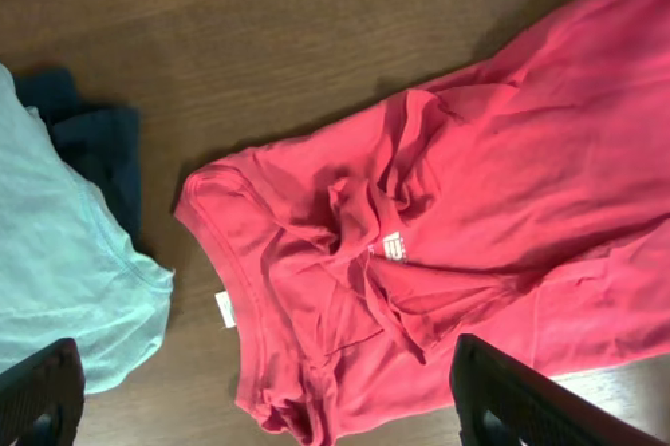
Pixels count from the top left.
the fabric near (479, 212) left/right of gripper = right
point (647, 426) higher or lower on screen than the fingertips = lower
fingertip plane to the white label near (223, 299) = 9.6 in
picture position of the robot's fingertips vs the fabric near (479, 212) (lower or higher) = lower
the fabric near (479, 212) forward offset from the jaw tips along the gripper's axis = 10.6 in
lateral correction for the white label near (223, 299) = left
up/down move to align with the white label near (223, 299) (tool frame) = down 6.9 in
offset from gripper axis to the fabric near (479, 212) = right 7.2 in, down 3.9 in
